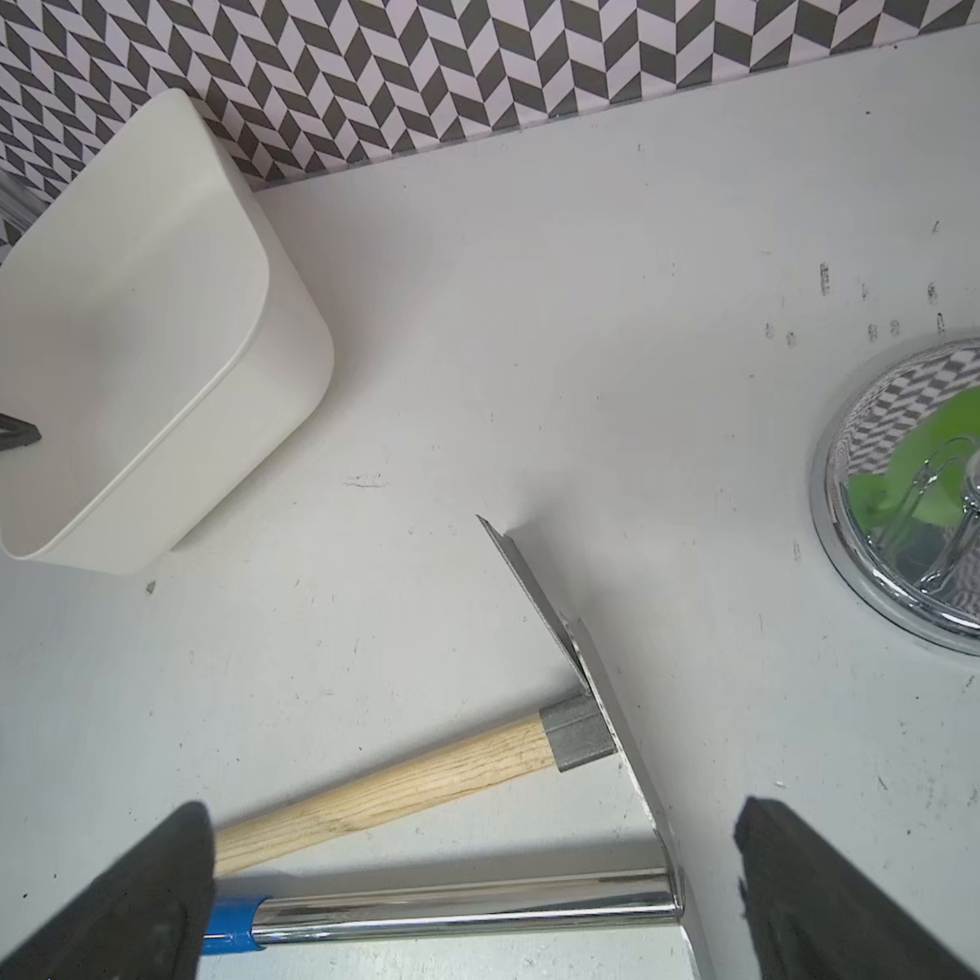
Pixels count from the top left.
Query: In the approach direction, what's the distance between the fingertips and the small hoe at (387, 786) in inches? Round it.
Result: About 6 inches.
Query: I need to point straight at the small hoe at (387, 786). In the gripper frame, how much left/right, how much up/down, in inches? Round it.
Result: The gripper should go 1 inch left and 7 inches down.
